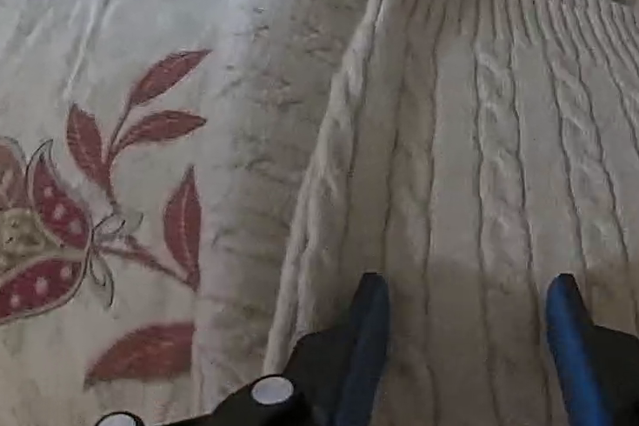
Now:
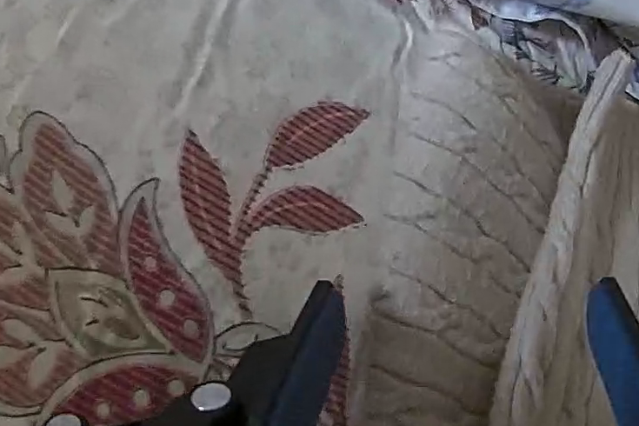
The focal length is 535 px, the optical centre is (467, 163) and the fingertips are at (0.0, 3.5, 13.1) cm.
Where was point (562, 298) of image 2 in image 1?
[359, 110]
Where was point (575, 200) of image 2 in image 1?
[365, 33]
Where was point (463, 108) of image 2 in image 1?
[252, 2]
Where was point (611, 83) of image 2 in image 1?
out of view
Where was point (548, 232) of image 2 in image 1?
[341, 64]
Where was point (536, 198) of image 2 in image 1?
[339, 47]
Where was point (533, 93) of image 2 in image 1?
out of view
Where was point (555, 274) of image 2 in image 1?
[347, 91]
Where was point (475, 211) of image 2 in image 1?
[273, 70]
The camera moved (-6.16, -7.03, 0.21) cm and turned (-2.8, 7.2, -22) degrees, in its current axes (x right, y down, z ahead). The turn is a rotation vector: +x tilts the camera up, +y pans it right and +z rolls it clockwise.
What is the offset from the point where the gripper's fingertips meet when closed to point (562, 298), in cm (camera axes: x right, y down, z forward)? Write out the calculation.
Match in image 1: (359, 110)
Lens distortion: small
With the camera's turn undone = (359, 110) rotated by (2.8, -7.2, 22) degrees = (322, 31)
Parallax in y = 31 − 298 = -267 px
Pixels from centre = 31 − 163 = -132 px
Depth = (focal length × move down − pixels from centre × move ahead) / parallax = (535 × (-7.03) − (-132) × 0.21) / (-267) = (-3761.05 − (-27.72)) / (-267) = -3733.33 / (-267) = 14.0 cm
Right of the camera ≈ 2.6 cm
Down from the camera ≈ 3.7 cm
Offset = (right, down, depth) − fingertips = (2.6, 3.7, 14.0) − (0.0, 3.5, 13.1) = (2.6, 0.2, 0.9) cm
Between the fingers? maybe
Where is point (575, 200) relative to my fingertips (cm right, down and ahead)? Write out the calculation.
Match in image 1: (365, 33)
Lens distortion: small
With the camera's turn undone = (365, 33) rotated by (2.8, -7.2, 22) degrees = (357, -41)
Parallax in y = -41 − 200 = -241 px
Pixels from centre = -41 − 163 = -204 px
Depth = (focal length × move down − pixels from centre × move ahead) / parallax = (535 × (-7.03) − (-204) × 0.21) / (-241) = (-3761.05 − (-42.84)) / (-241) = -3718.21 / (-241) = 15.4 cm
Right of the camera = (x − centre x) × depth / focal length = (575 − 467) × 15.4 / 535 = 3.1 cm
Down from the camera = (y − centre y) × depth / focal length = (200 − 163) × 15.4 / 535 = 1.1 cm
Offset = (right, down, depth) − fingertips = (3.1, 1.1, 15.4) − (0.0, 3.5, 13.1) = (3.1, -2.4, 2.3) cm
Between the fingers? no
